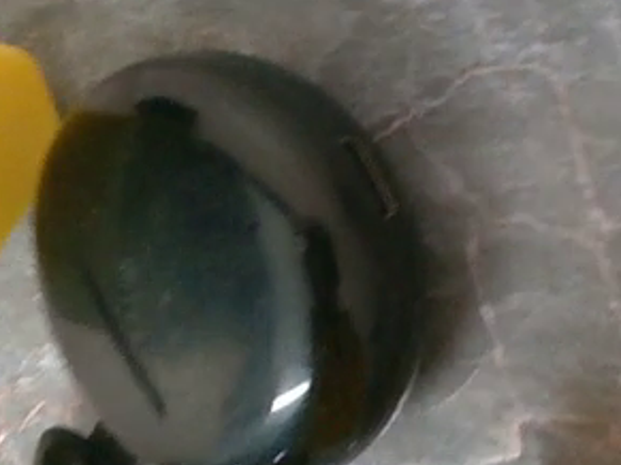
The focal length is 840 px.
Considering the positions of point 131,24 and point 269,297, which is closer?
point 269,297

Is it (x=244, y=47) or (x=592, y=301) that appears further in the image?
(x=244, y=47)

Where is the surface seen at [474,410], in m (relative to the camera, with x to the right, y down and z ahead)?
(0.018, 0.020, 0.092)

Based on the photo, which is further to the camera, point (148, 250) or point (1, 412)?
point (1, 412)

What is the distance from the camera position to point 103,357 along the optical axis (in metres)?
0.097

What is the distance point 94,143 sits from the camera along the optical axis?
9.4cm

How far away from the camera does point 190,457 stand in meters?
0.092

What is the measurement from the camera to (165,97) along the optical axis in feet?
0.289

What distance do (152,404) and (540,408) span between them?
1.66 inches

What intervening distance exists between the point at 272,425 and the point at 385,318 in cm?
1.6

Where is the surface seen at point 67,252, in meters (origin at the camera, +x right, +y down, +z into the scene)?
(-0.026, 0.003, 0.098)

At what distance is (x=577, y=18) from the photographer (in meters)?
0.077

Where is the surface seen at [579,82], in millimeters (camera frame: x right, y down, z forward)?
(25, -14, 78)

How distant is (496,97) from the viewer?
8.4 centimetres

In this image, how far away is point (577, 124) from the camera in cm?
7.9

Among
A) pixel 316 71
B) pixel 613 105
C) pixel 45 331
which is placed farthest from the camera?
pixel 45 331

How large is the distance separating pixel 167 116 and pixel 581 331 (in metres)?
0.047

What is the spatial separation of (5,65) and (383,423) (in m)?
0.062

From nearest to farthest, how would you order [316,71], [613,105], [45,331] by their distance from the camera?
[613,105], [316,71], [45,331]

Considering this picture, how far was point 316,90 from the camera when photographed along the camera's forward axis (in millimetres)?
91

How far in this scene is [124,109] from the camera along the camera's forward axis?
9.1cm

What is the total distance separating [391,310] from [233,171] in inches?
0.79

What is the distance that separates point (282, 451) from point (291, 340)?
0.013 metres
